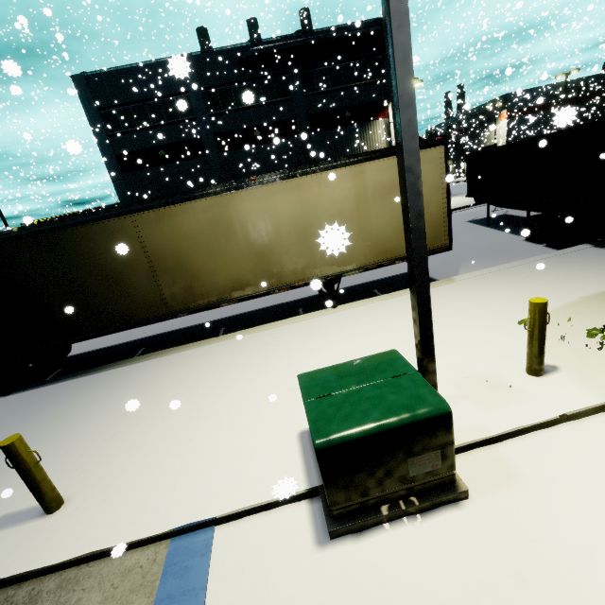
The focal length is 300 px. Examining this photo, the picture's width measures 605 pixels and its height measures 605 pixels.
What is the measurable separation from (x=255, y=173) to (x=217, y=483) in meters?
26.5

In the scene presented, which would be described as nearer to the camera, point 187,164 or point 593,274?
point 593,274

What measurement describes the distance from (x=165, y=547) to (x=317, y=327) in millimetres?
5094

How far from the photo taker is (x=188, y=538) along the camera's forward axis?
3365 mm

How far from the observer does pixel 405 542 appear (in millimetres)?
2895

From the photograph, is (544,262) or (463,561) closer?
(463,561)

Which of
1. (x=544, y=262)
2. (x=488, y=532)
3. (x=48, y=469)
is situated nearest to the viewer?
(x=488, y=532)

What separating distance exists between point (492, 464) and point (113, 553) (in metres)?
4.09

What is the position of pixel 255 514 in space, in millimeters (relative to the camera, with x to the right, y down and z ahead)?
(-537, 2434, 3469)

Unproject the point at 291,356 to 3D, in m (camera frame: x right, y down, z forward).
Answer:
(-0.23, 1.16, 6.45)

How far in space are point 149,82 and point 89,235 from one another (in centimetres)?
2363

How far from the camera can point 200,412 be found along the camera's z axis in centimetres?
529

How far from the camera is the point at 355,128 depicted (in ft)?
86.5

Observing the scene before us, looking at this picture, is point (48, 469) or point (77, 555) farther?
point (48, 469)

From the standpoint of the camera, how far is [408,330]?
6.47 m

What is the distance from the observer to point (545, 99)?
46375 mm

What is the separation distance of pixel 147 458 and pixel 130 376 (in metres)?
3.33

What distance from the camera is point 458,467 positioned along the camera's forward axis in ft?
11.5

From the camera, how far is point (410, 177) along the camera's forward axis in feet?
10.5

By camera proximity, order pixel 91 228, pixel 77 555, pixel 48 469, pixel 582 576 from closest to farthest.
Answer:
pixel 582 576 → pixel 77 555 → pixel 48 469 → pixel 91 228

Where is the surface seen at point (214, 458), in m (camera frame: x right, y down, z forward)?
(-1.23, 2.17, 4.22)

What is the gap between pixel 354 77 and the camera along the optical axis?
996 inches

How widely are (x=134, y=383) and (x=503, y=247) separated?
12995mm
